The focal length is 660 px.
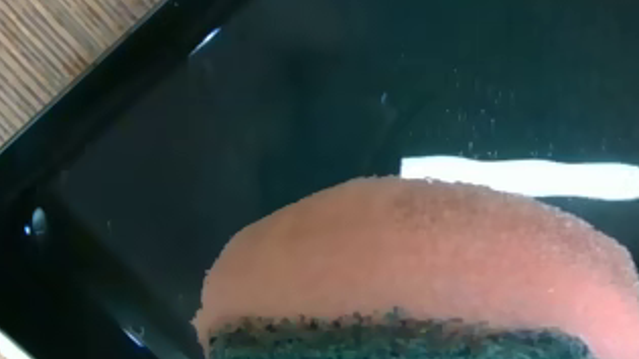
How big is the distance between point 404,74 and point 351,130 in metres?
0.027

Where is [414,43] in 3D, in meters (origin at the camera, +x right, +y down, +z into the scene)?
(0.034, -0.047, 0.234)

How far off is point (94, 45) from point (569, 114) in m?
0.168

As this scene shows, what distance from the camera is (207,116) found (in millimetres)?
239

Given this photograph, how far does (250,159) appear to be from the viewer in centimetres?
24.1

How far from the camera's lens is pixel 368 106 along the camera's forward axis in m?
0.237

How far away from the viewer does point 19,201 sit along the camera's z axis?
0.236 meters

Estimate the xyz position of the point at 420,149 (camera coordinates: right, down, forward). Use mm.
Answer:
(37, -11, 239)

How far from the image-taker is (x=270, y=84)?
9.33 inches

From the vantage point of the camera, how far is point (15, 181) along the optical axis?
0.227 metres

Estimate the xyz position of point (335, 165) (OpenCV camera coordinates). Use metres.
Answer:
(0.006, -0.005, 0.241)

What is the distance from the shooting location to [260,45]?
0.235 m

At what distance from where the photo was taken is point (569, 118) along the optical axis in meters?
0.236

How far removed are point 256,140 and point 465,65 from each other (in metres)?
0.079

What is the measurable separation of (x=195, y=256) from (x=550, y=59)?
14.7 centimetres

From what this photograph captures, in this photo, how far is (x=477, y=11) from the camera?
23.2 centimetres

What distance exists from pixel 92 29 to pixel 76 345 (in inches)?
4.23

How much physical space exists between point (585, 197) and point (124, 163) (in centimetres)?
16.8
